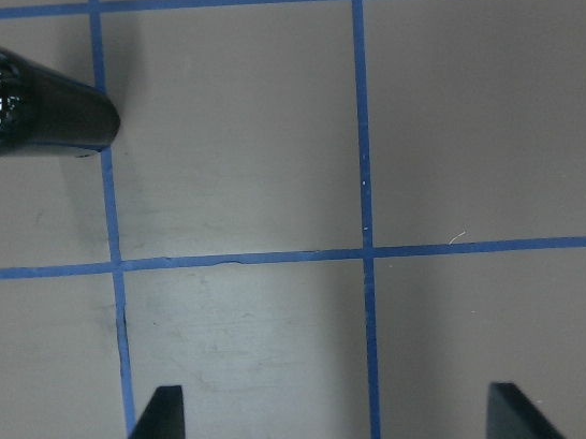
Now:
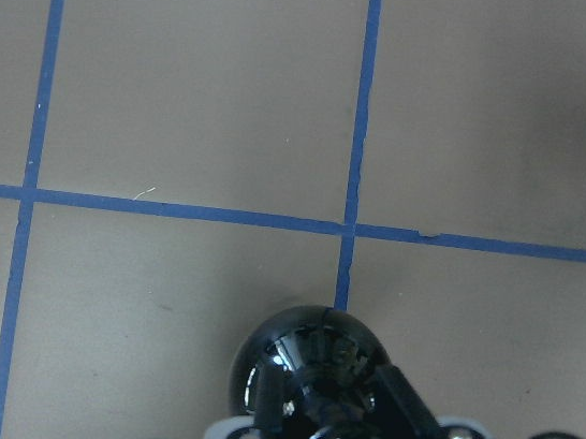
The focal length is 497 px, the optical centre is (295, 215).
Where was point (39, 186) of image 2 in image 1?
[374, 245]
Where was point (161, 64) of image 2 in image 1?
[454, 131]
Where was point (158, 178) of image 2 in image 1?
[466, 224]
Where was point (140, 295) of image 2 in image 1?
[466, 315]
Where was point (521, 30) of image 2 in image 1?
out of view
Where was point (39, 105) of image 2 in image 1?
[363, 182]
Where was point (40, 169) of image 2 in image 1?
[373, 232]
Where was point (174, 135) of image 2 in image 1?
[473, 187]
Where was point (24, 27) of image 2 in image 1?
[339, 121]
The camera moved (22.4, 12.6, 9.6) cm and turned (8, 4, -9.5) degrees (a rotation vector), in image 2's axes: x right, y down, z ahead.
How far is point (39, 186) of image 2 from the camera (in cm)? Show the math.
Same point in image 1: (374, 245)
Lens distortion: small
Without the rotation = (374, 245) rotated by (-8, -4, 9.5) degrees = (328, 325)
Shift in x = 328 − 39 = 289 px
Pixels from centre = 328 − 295 = 33 px
Depth = (focal length × move right − pixels from centre × move ahead) / shift = (497 × 22.4 − 33 × 9.6) / 289 = (11132.8 − 316.8) / 289 = 10816 / 289 = 37.4 cm
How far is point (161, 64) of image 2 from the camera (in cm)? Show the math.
Same point in image 1: (454, 131)
Lens distortion: small
Without the rotation = (454, 131) rotated by (-8, -4, 9.5) degrees = (421, 225)
Shift in x = 421 − 161 = 260 px
Pixels from centre = 421 − 295 = 126 px
Depth = (focal length × move right − pixels from centre × move ahead) / shift = (497 × 22.4 − 126 × 9.6) / 260 = (11132.8 − 1209.6) / 260 = 9923.2 / 260 = 38.2 cm
